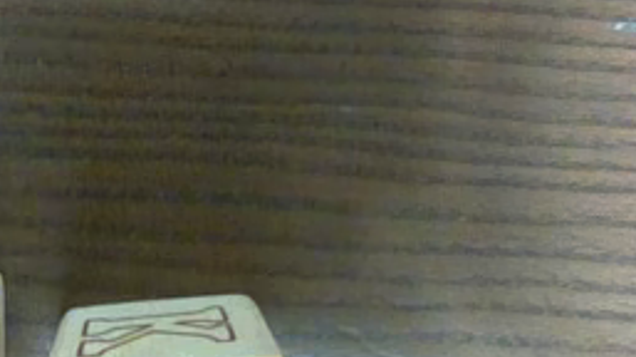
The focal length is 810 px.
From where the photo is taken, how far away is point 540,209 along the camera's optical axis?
0.13 meters

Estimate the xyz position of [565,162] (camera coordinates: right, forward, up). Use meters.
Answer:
(0.037, 0.132, 0.003)

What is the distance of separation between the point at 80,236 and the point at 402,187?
0.05m

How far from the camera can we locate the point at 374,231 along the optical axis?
12.7 centimetres

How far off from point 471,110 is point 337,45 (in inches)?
0.90

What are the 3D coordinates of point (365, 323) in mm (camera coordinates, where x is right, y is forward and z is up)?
(7, 129, -22)

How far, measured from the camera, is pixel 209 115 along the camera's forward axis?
4.72 inches

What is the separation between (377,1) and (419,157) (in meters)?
0.02

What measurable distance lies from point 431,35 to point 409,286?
0.126 ft

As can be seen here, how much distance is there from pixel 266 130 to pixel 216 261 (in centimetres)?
2.1

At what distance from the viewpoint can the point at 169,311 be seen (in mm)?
115

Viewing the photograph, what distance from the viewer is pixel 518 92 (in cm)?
13.0

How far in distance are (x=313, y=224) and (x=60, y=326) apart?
0.04 metres

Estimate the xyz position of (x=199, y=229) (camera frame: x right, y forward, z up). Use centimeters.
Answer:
(-1.8, 12.1, -0.8)

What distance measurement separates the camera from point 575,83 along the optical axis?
13.1 cm

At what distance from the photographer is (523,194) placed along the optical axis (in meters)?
0.13

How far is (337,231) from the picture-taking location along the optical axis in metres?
0.13

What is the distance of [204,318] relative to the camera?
11.1cm
